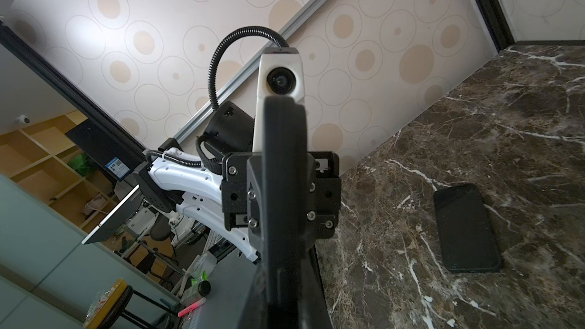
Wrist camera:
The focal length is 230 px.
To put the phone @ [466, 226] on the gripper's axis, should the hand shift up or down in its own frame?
You'd move down.
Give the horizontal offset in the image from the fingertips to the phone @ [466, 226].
Roughly 30.3 centimetres to the right.
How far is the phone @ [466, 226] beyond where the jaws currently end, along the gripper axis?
Around 21.9 centimetres forward.
